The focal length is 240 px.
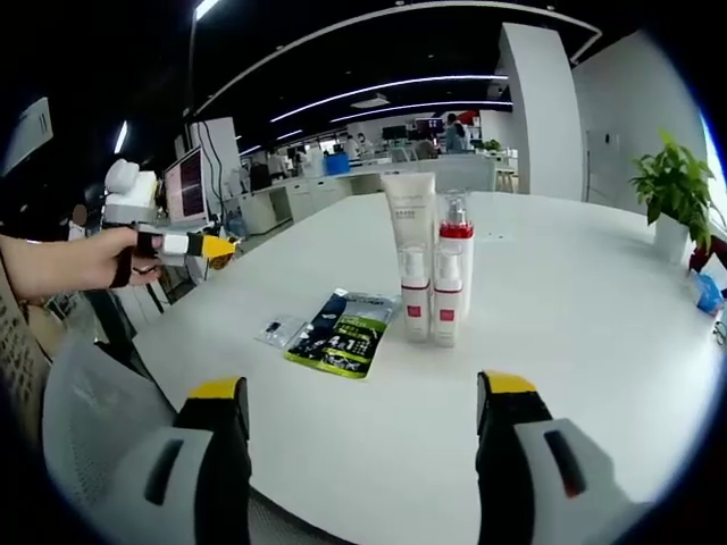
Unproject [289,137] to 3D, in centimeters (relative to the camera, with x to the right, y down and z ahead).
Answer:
(-184.7, -340.6, 521.0)

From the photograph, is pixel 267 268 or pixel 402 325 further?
pixel 267 268

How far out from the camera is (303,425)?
0.197m

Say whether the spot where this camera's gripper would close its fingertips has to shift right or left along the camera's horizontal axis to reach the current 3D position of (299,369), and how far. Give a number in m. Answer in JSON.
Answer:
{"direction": "left", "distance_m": 0.087}

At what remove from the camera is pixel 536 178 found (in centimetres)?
187.3

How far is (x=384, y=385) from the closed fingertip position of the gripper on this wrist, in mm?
122

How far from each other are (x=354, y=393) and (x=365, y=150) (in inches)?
214.14

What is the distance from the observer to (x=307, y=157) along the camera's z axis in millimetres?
2813

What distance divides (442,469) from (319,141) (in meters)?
6.236

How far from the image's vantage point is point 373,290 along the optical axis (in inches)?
15.66

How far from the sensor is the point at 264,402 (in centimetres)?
22.5

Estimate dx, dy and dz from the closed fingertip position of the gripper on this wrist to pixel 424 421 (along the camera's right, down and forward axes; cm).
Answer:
(4.6, 8.4, 5.6)

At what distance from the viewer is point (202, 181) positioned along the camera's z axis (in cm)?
53.4

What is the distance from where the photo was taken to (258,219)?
347.3 centimetres

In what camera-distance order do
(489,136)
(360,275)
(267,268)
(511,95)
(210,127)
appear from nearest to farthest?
(360,275), (267,268), (511,95), (210,127), (489,136)

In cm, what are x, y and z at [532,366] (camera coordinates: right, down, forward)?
(18.9, 10.5, 20.0)

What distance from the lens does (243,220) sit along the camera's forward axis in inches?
139.83

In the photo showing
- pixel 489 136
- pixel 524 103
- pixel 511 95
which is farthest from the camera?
pixel 489 136

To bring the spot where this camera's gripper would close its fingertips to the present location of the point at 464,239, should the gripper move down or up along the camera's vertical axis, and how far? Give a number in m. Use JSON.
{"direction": "up", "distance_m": 0.090}

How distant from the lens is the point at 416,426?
181 mm

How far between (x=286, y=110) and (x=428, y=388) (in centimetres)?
578.0

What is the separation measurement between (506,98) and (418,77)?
237.3 cm

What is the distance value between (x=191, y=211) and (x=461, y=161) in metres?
1.254

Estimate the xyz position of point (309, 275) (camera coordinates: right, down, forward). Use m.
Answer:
(-0.108, 0.008, 0.488)

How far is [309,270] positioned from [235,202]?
3763 millimetres

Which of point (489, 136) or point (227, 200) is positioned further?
point (489, 136)

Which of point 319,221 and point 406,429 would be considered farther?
point 319,221
